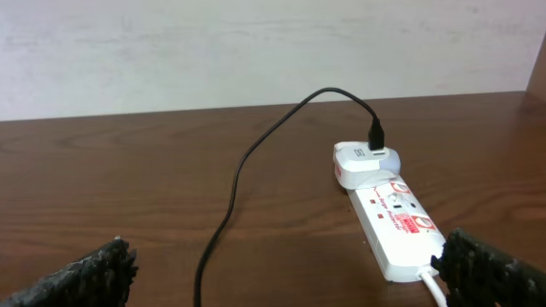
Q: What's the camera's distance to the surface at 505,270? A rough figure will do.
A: The z-distance from the camera to the surface at 505,270 is 7 cm.
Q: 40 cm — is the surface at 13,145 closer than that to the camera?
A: no
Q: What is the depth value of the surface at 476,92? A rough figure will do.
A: Seen from the camera, the surface at 476,92 lies at a depth of 64 cm.
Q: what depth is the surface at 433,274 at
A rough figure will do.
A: The z-distance from the camera to the surface at 433,274 is 26 cm.
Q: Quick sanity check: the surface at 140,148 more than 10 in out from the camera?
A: yes
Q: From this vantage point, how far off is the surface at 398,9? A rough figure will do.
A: Seen from the camera, the surface at 398,9 lies at a depth of 54 cm.
